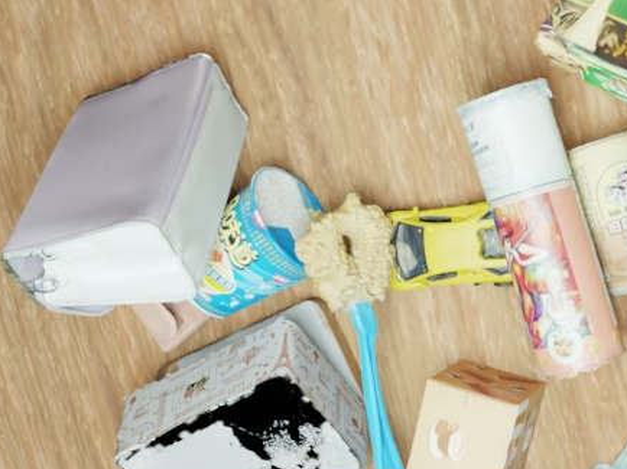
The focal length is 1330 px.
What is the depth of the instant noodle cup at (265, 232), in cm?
109.3
